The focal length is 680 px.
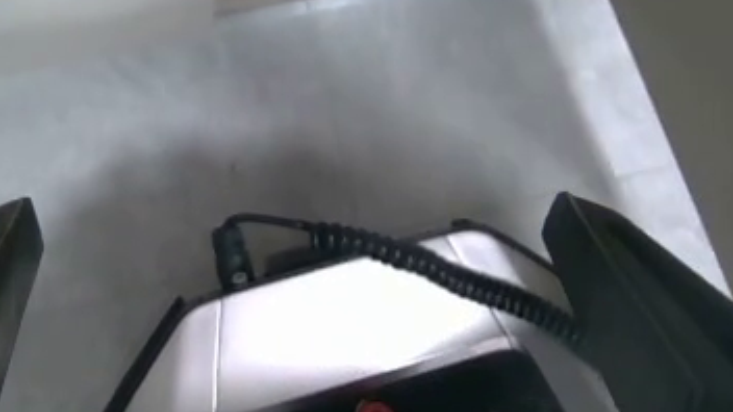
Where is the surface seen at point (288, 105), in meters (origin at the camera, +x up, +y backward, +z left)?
(0.109, -0.736, 0.087)

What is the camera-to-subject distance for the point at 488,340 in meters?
0.52

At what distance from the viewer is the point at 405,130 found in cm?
77.6

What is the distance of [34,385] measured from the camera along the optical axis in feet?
2.13

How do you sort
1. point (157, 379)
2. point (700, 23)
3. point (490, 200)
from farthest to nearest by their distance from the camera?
point (490, 200) → point (700, 23) → point (157, 379)

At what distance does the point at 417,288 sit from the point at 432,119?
1.077 feet

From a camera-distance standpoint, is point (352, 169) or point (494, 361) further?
point (352, 169)

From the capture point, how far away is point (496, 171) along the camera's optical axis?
0.81 meters

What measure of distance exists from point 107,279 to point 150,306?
2.14 inches

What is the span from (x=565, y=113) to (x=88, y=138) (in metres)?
0.54

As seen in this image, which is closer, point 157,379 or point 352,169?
point 157,379

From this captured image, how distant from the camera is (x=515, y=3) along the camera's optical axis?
0.81m

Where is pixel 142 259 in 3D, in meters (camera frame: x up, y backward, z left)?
(-0.055, -0.687, 0.237)

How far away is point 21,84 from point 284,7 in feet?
0.94

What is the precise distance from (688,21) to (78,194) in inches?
22.89

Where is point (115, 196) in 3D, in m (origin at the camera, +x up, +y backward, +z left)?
(0.011, -0.679, 0.263)

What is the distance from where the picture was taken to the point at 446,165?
790 millimetres

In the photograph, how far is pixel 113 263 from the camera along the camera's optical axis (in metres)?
0.68

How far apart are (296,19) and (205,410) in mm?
438

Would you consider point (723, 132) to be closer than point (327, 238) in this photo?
No

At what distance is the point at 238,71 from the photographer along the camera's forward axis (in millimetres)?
718

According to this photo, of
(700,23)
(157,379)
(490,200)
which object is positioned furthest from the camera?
(490,200)

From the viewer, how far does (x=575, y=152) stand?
0.84 m
